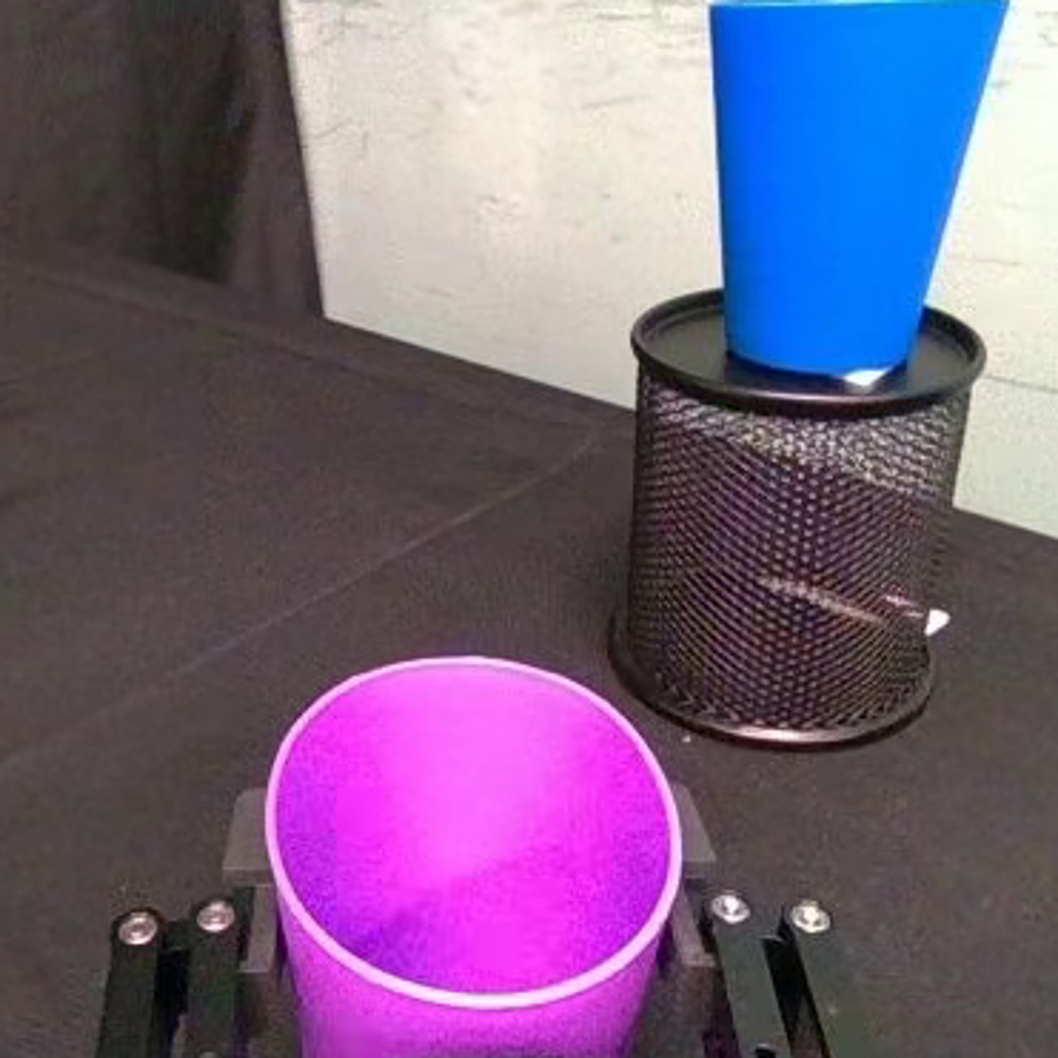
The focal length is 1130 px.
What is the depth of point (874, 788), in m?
0.276
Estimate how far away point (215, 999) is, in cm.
12.7
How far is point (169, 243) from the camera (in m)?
1.003
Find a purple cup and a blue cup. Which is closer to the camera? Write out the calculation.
Purple cup: at (474, 825), depth ≈ 16.6 cm
Blue cup: at (848, 95), depth ≈ 23.2 cm
Depths: 16.6 < 23.2
Closer: purple cup
